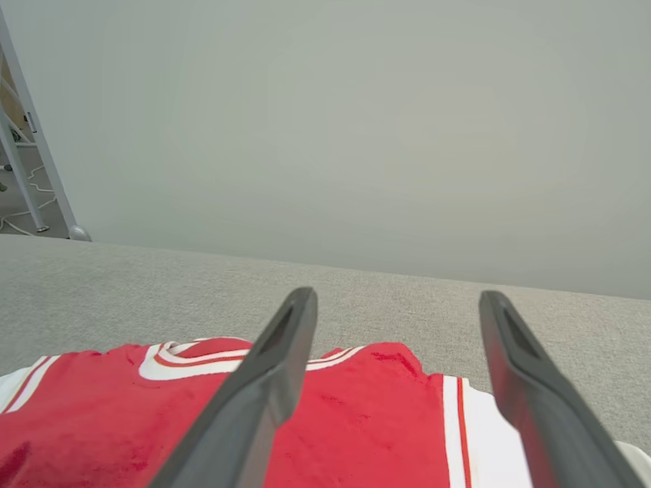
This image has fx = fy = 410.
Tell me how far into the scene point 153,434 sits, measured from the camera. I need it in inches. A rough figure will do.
Relative to the camera, point 153,434 sits at a depth of 8 inches.
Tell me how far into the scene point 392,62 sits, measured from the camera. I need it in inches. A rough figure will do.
Relative to the camera, point 392,62 sits at a depth of 20 inches.
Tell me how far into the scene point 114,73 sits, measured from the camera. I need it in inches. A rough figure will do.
Relative to the camera, point 114,73 sits at a depth of 26 inches.
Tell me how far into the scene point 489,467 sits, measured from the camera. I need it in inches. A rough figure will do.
Relative to the camera, point 489,467 sits at a depth of 8 inches.
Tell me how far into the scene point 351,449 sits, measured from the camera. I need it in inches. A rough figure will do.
Relative to the camera, point 351,449 sits at a depth of 8 inches.
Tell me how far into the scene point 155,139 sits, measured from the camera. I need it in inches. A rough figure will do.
Relative to the camera, point 155,139 sits at a depth of 27 inches.
